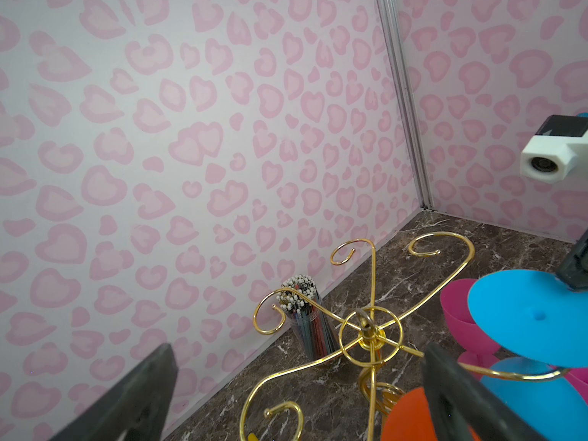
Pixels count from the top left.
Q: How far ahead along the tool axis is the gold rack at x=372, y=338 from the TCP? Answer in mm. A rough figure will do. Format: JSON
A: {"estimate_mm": 92}
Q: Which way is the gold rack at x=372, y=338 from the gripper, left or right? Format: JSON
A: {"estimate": "right"}
